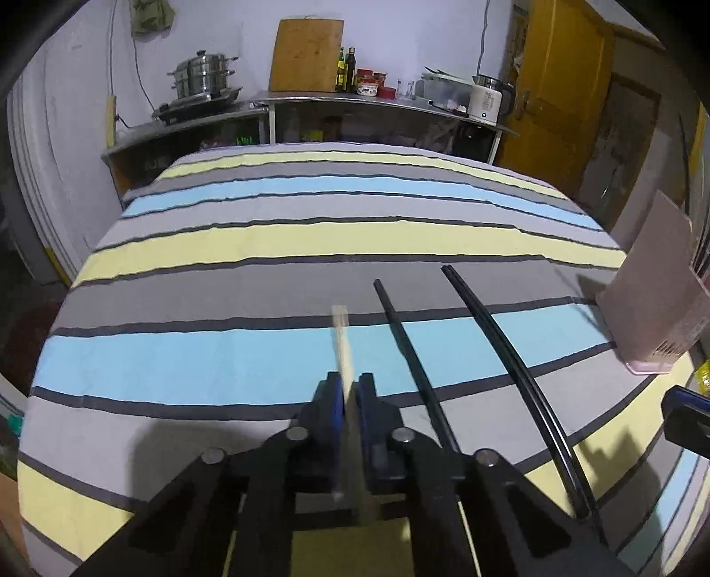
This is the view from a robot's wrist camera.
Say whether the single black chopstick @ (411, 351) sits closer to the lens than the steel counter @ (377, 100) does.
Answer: Yes
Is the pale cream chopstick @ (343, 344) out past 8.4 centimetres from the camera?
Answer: Yes
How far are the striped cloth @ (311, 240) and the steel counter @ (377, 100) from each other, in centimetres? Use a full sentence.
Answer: From the striped cloth @ (311, 240) to the steel counter @ (377, 100) it is 103.7 centimetres.
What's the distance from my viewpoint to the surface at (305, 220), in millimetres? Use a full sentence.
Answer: From where the picture was taken, the surface at (305, 220) is about 212 millimetres away.
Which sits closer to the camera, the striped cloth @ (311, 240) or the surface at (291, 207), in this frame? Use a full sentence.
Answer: Of the striped cloth @ (311, 240) and the surface at (291, 207), nearest the camera position is the striped cloth @ (311, 240).
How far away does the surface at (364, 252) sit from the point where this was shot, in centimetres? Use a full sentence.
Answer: Looking through the camera, the surface at (364, 252) is about 19.1 centimetres away.
